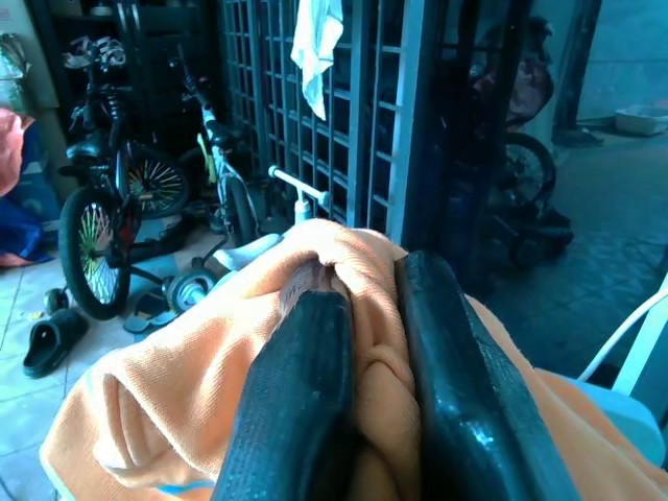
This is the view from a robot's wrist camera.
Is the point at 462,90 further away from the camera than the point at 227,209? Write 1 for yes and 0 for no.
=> 0
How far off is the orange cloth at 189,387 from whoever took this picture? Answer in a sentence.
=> It's roughly 3.9 inches from the lens.
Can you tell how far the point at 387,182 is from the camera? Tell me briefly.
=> Estimated at 45.2 inches.
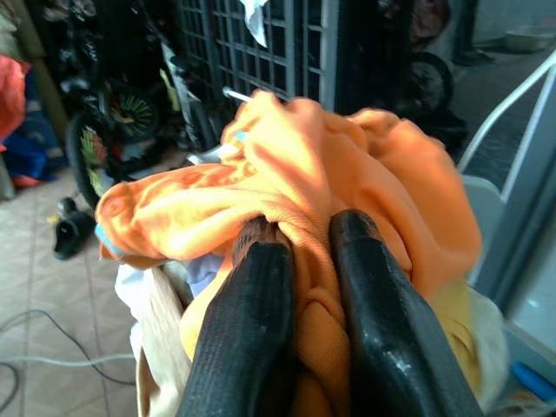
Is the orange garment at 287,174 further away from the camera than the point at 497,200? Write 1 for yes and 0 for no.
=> 0
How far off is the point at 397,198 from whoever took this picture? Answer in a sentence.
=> It's roughly 4.6 inches from the lens.
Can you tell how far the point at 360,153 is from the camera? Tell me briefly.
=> Estimated at 5.2 inches.
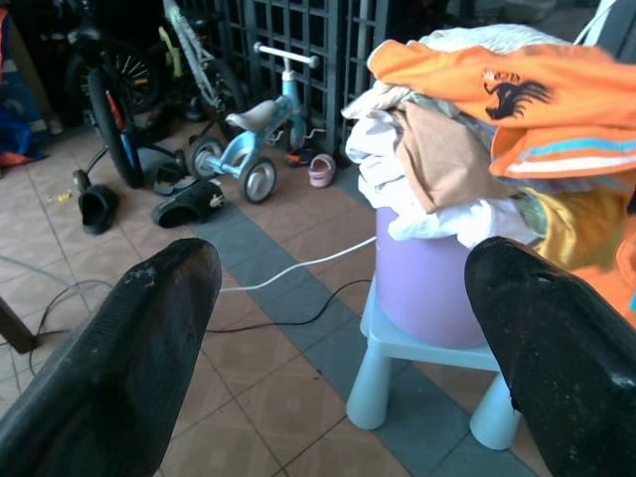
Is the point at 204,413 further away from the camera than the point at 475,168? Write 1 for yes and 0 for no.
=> 1
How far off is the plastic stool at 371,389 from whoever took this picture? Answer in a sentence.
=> It's roughly 32.6 inches from the lens.
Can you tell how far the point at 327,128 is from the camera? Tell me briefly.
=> Estimated at 63.0 inches.
